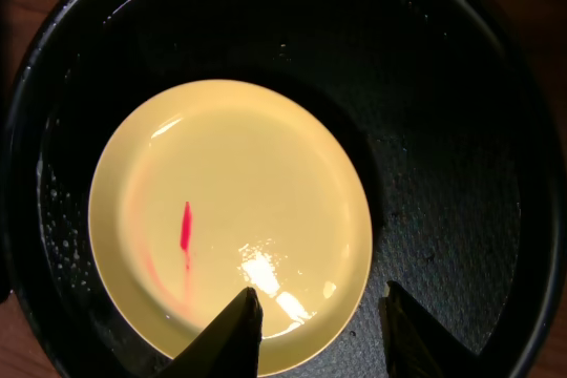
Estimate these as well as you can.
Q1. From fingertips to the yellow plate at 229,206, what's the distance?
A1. 5.4 inches

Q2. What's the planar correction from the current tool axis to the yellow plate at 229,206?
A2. left 2.1 inches; down 1.2 inches

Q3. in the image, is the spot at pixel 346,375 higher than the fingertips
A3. no

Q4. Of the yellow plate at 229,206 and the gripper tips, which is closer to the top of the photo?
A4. the yellow plate at 229,206

